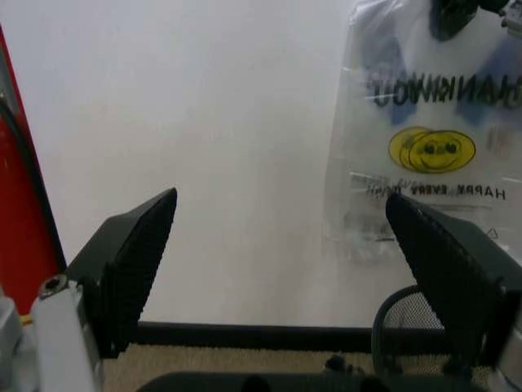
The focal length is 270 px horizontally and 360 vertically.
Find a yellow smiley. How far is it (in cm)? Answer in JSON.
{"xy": [422, 150], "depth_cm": 48.8}
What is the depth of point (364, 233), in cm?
54.2
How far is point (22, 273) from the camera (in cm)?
59.8
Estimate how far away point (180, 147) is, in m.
0.519
